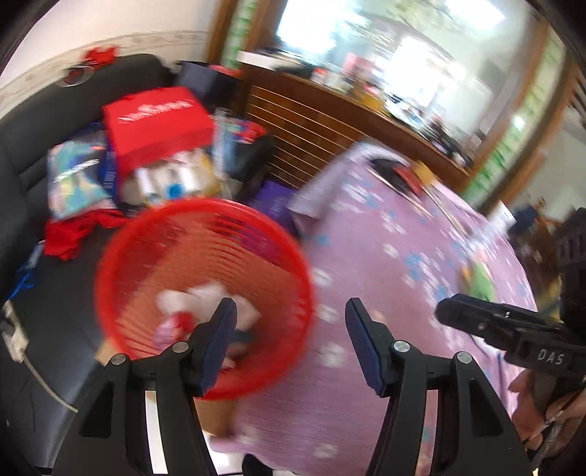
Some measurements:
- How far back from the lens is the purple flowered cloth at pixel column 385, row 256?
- 13.2 inches.
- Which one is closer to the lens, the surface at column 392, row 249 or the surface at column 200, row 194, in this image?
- The surface at column 392, row 249 is in front.
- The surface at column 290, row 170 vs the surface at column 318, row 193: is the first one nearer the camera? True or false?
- False
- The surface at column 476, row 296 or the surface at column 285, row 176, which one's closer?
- Closer: the surface at column 476, row 296
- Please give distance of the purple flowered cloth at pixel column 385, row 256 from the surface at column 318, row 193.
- Somewhere around 12.9 inches.
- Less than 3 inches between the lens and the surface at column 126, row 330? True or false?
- False
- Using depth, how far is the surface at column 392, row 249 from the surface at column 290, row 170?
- Around 34.2 inches, point to point.
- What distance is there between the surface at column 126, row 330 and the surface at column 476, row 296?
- Estimated: 19.9 inches.
